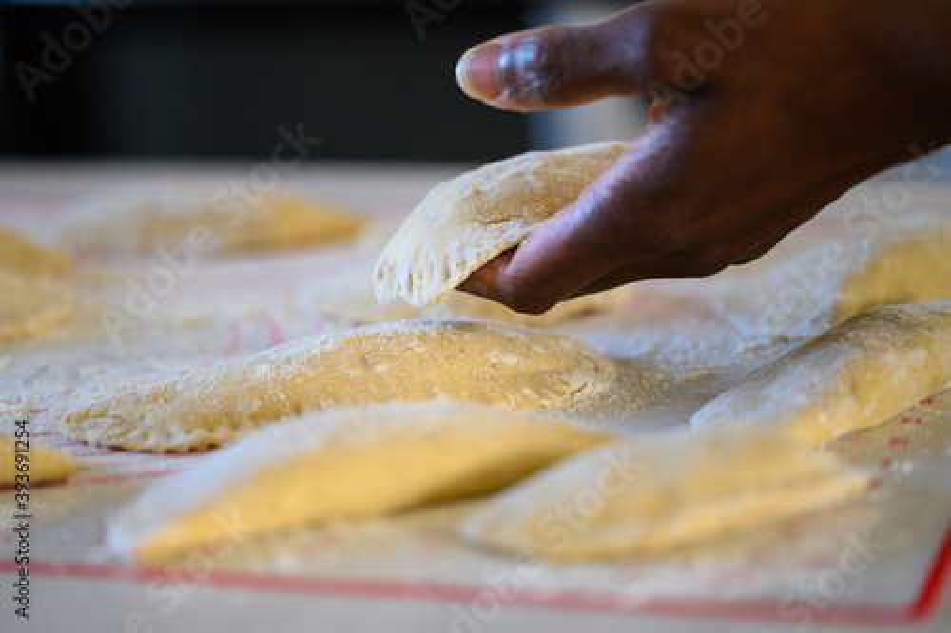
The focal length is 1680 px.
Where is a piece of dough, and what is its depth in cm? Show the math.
Position in the image: (349, 383)
Opposite edges: (63, 421), (607, 360)
Span in the image = sqrt((607 - 63)^2 + (421 - 360)^2) = 547 px
Actual span ≈ 14.5 cm
Depth = focal length * actual span / span in the image = 1680 * 14.5 / 547 = 44.5 cm
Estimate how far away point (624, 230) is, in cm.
40.0
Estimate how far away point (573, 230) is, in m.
0.406
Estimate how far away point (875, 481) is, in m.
0.377
